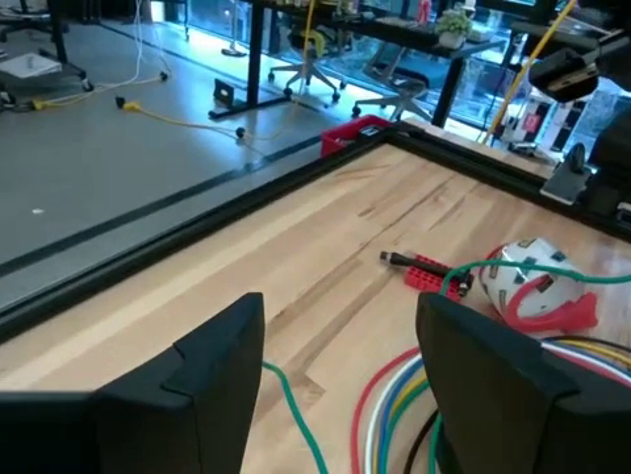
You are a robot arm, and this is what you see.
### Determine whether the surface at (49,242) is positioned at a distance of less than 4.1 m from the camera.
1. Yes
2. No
1. Yes

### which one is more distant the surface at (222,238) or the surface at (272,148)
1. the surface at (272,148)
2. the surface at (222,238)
1. the surface at (272,148)

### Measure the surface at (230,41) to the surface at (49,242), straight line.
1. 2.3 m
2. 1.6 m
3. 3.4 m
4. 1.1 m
3. 3.4 m

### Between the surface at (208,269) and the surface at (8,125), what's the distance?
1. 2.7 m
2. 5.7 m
1. 2.7 m

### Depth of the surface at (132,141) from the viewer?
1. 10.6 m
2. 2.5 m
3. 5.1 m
2. 2.5 m

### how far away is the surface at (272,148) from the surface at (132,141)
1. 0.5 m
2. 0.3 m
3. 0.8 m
3. 0.8 m

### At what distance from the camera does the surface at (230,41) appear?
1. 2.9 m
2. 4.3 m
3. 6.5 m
2. 4.3 m

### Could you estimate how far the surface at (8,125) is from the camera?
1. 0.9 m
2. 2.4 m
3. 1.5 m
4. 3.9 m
2. 2.4 m

